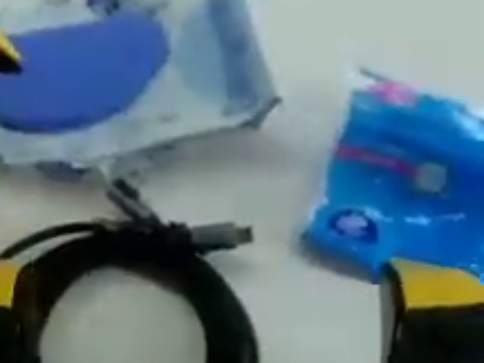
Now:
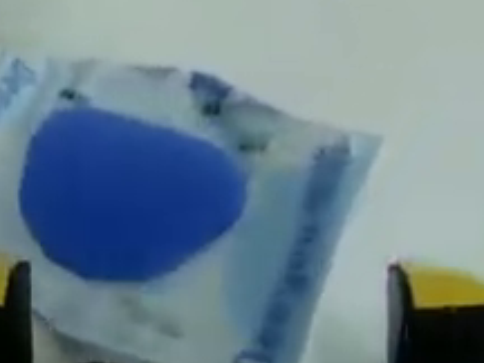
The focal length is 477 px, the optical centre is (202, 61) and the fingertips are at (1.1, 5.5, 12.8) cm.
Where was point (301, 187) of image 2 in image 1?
[204, 10]
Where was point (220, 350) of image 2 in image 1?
[210, 112]
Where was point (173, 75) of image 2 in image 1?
[72, 1]
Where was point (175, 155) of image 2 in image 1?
[104, 32]
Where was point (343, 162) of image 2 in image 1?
out of view
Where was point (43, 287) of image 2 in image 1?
[46, 146]
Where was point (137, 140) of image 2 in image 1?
[69, 34]
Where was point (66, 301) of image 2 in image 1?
[68, 146]
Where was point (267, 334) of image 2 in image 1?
[236, 86]
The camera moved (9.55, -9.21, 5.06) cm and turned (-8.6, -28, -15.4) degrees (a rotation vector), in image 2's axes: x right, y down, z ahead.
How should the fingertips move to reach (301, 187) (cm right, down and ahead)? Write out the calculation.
Same point in image 1: (204, 10)
Lens distortion: small
With the camera's turn undone = (204, 10) rotated by (8.6, 28, 15.4) degrees = (488, -39)
Shift in y = -39 - 187 = -226 px
Pixels from centre = -39 - 61 = -100 px
Depth = (focal length * move down - pixels from centre * move ahead) / shift = (477 * (-9.21) - (-100) * 5.06) / (-226) = (-4393.17 - (-506)) / (-226) = -3887.17 / (-226) = 17.2 cm
Right of the camera ~ 3.7 cm
Down from the camera ~ 4.7 cm
From the fingertips = (right, down, depth) - fingertips = (3.7, 4.7, 17.2) - (1.1, 5.5, 12.8) = (2.6, -0.8, 4.4) cm
Is that point where the fingertips would close? no
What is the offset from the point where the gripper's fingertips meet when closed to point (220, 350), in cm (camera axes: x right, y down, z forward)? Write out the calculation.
Same point in image 1: (210, 112)
Lens distortion: too large to triangulate
Depth by eye ~ 13.9 cm
Right of the camera ~ 0.6 cm
Down from the camera ~ 9.7 cm
From the fingertips = (right, down, depth) - fingertips = (0.6, 9.7, 13.9) - (1.1, 5.5, 12.8) = (-0.5, 4.2, 1.1) cm
Is that point where the fingertips would close? no
